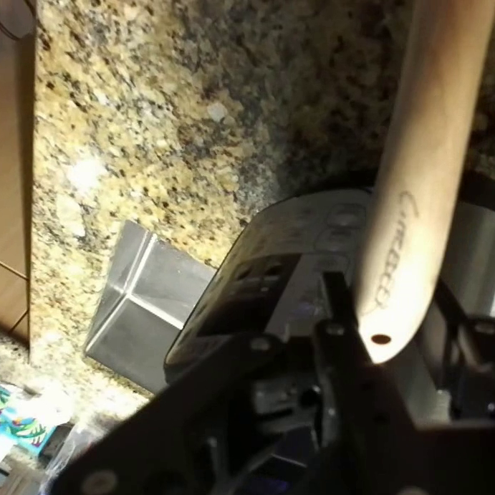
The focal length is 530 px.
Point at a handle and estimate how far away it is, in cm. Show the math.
Position in the image: (415, 195)
Endpoints: (380, 168), (458, 186)
Size in the image = √((458 - 380)² + (186 - 168)²) = 80 px
Real size ≈ 2.2 cm
Depth = focal length · real size / size in the image = 530 · 2.2 / 80 = 14.6 cm
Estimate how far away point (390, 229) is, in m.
0.147
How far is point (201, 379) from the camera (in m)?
0.107
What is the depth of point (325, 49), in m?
0.278
